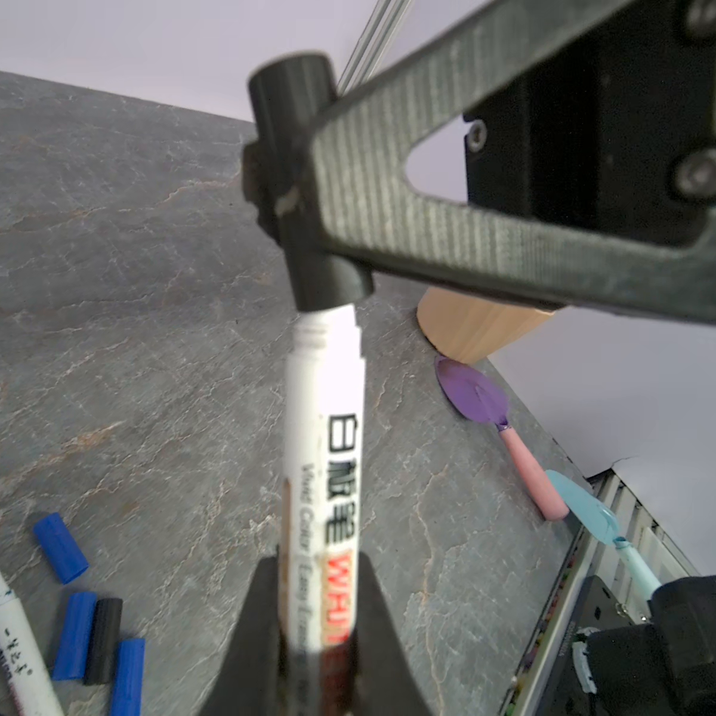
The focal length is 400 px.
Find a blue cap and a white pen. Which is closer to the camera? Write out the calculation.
Blue cap: pixel (63, 553), depth ≈ 21.4 cm
White pen: pixel (19, 654), depth ≈ 18.3 cm
Compare the depths: 18.3 < 21.4
Answer: white pen
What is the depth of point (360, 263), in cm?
6.2
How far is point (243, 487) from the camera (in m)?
0.294
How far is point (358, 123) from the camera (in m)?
0.055
